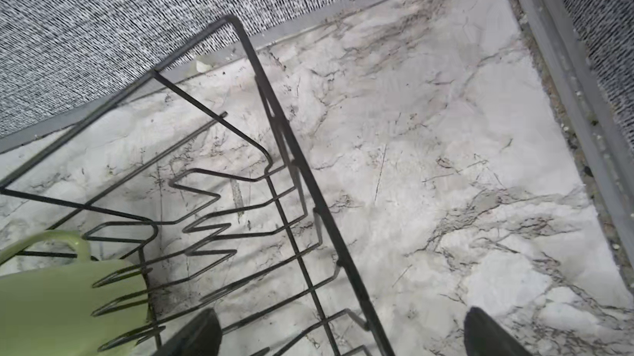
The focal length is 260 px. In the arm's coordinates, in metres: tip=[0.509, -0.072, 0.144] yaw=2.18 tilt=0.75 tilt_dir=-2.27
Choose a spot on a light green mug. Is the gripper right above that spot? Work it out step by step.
Light green mug: pixel (44, 335)
Spot straight below the gripper: (373, 282)
Offset right in the image ≈ -0.205 m
Offset up in the image ≈ -0.024 m
Image right, in the arm's axes = (cos(yaw), sin(yaw)) = (cos(2.18), sin(2.18)) = (-0.572, 0.820)
Image up, in the arm's axes = (-sin(yaw), cos(yaw)) = (-0.820, -0.572)
Move = offset right × image right + offset up × image up = -0.205 × (-0.572, 0.820) + (-0.024) × (-0.820, -0.572) = (0.137, -0.154) m
Goal = tip + move = (0.509, -0.072) + (0.137, -0.154) = (0.646, -0.226) m
Length of the move = √(0.137² + (-0.154)²) = 0.206 m
Lined up (within 0.02 m)? 0.206 ≥ 0.02, so no
